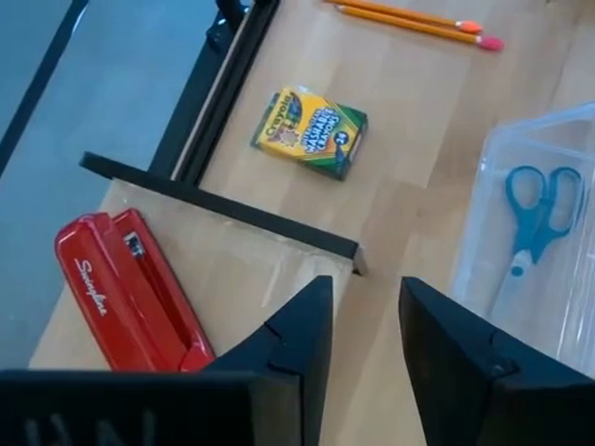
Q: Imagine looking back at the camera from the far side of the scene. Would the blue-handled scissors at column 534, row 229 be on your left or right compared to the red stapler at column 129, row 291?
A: left
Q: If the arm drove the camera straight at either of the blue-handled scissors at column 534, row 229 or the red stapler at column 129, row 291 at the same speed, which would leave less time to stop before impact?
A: the red stapler
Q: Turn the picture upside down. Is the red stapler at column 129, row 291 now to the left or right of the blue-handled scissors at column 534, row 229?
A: right
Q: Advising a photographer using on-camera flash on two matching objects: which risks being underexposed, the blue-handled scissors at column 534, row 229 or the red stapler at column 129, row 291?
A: the blue-handled scissors
